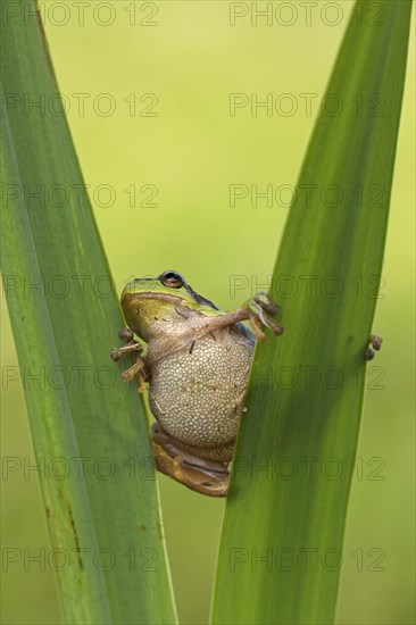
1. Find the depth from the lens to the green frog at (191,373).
27.6 centimeters.
